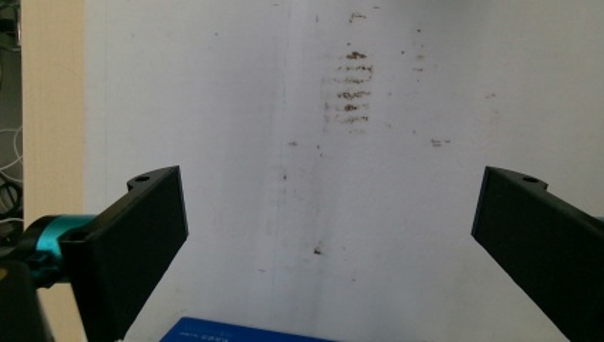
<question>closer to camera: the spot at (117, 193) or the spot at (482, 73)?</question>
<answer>The spot at (482, 73)</answer>
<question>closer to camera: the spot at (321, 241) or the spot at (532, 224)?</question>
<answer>The spot at (532, 224)</answer>
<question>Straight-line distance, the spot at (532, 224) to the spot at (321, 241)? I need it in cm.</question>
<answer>22.2 centimeters</answer>
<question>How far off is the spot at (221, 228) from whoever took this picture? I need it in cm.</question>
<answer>30.0 centimeters</answer>
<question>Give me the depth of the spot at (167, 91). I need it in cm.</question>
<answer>29.6 centimeters</answer>
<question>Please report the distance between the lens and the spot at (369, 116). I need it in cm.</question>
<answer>27.3 centimeters</answer>
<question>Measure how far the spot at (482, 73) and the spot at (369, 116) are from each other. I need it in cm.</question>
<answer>9.9 centimeters</answer>
